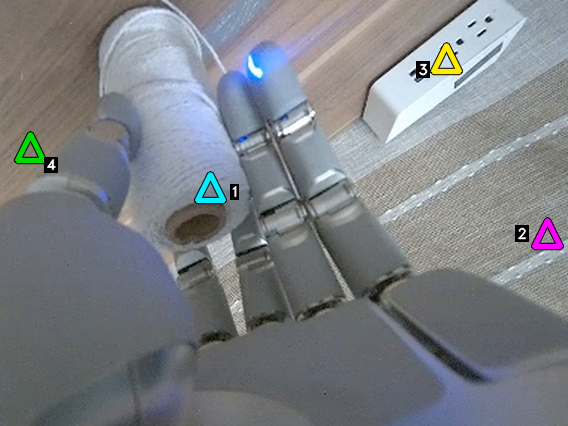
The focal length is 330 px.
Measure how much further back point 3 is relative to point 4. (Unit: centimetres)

23.7

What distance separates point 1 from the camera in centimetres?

10.6

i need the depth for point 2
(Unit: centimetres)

41.2

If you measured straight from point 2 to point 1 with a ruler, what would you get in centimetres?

41.8

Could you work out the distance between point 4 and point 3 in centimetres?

39.1

